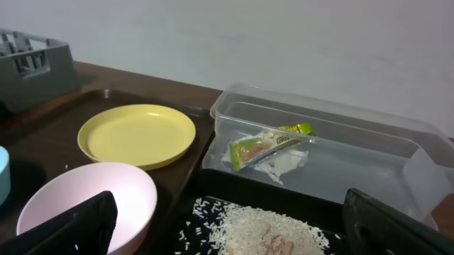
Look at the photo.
The straight-line distance between the gripper tips and the pale yellow plate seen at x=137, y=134 is 0.343m.
Aligning the TCP with the white bowl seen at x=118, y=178 requires a shift to the left.
The distance from the camera to the white bowl is 0.270m.
